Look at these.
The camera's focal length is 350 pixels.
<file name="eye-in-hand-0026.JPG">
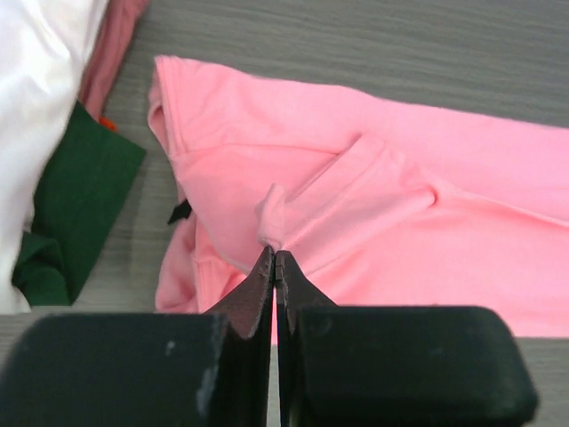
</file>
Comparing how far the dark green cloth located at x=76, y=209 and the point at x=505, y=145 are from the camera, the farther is the point at x=505, y=145.
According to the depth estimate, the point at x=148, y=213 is 9.9 inches from the camera.
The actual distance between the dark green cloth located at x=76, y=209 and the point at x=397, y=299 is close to 9.2 inches.
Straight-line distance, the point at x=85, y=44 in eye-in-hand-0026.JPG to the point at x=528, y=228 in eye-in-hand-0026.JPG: 14.6 inches.
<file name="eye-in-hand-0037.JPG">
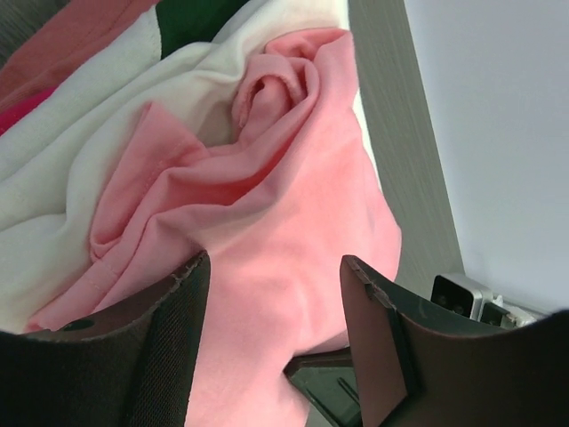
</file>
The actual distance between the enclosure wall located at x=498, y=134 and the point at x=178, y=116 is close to 20.3 inches.
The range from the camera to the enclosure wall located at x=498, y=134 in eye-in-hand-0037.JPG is 19.8 inches.
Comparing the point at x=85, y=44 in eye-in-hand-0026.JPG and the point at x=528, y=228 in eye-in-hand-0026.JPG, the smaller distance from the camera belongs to the point at x=85, y=44 in eye-in-hand-0026.JPG.
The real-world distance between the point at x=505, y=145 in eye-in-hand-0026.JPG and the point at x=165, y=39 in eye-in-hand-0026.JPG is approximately 12.2 inches.
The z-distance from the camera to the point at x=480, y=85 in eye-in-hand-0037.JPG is 17.8 inches.
